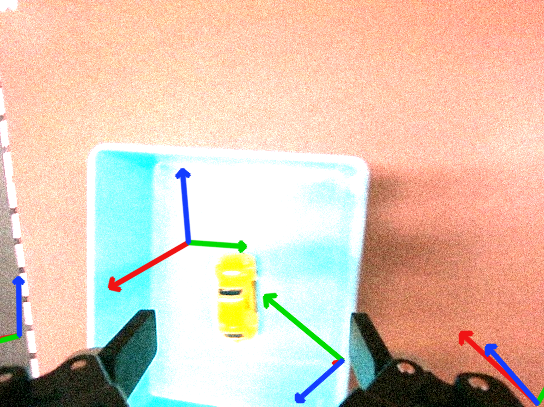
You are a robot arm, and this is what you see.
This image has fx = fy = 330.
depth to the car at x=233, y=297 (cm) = 36
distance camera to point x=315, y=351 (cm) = 38
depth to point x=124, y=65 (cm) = 39
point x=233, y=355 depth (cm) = 40
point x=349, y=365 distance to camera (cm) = 38
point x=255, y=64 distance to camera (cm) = 37
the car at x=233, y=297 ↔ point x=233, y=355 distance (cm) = 9
